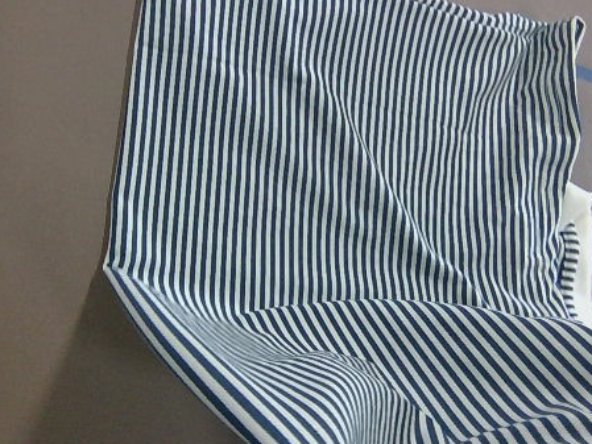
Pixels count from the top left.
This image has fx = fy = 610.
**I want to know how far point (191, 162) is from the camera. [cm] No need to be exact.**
37 centimeters

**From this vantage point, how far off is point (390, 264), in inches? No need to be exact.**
16 inches

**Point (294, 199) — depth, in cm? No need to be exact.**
39 centimeters

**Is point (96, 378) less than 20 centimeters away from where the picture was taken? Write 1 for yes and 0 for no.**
0

